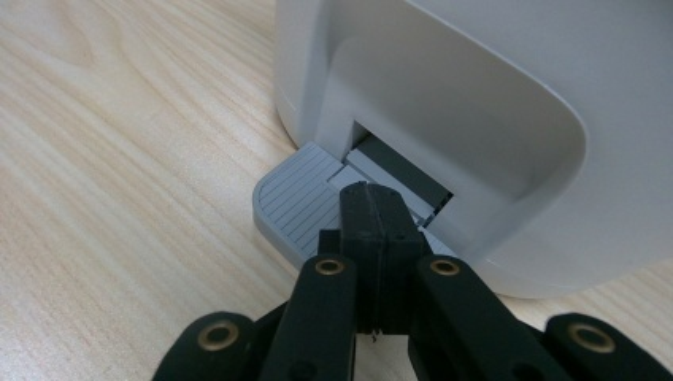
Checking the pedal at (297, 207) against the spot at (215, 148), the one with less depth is the pedal at (297, 207).
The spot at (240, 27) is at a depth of 0.19 m.
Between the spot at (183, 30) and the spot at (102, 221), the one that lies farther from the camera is the spot at (183, 30).
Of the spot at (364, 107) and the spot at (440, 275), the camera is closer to the spot at (440, 275).
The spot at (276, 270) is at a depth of 0.11 m.
